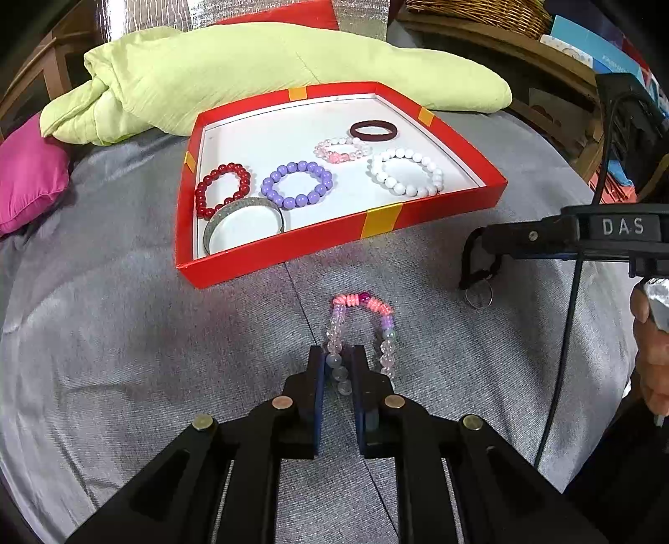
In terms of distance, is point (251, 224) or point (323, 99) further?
point (323, 99)

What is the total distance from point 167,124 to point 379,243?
329 mm

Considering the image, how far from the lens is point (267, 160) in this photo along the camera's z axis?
0.223 m

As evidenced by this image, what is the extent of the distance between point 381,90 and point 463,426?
1.334 feet

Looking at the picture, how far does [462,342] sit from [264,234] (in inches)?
5.92

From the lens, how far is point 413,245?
0.174 meters

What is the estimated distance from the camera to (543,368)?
4.91 inches

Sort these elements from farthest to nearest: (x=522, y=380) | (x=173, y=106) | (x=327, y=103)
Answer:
1. (x=327, y=103)
2. (x=173, y=106)
3. (x=522, y=380)

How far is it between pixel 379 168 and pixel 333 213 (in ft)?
0.213

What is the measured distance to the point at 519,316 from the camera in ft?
0.473

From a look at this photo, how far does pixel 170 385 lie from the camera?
120mm

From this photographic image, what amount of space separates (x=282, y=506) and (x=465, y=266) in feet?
0.608

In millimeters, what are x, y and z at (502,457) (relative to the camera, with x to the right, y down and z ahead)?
(46, 47, 47)

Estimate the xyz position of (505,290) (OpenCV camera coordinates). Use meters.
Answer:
(0.123, 0.002, 0.155)

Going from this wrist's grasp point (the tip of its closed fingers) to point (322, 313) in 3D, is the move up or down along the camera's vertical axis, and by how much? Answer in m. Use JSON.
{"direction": "up", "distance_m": 0.020}

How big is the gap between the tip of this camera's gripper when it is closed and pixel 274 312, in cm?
4.4

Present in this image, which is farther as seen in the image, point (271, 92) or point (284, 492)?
point (271, 92)

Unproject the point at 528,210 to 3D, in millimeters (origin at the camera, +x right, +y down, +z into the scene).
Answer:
(207, -81, 206)

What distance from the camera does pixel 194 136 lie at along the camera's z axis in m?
0.226

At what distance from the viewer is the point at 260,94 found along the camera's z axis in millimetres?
268

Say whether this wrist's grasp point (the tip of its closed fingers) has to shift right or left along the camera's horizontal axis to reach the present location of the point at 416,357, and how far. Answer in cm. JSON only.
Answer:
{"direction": "right", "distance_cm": 4.6}

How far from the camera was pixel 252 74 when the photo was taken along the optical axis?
240 mm

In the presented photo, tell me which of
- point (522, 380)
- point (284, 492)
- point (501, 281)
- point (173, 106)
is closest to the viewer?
point (284, 492)

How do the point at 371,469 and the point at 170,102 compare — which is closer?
the point at 371,469

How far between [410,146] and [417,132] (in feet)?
0.137

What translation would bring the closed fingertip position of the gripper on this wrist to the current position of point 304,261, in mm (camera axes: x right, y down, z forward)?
(-19, -52, 38)

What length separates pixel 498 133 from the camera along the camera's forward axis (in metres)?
0.325
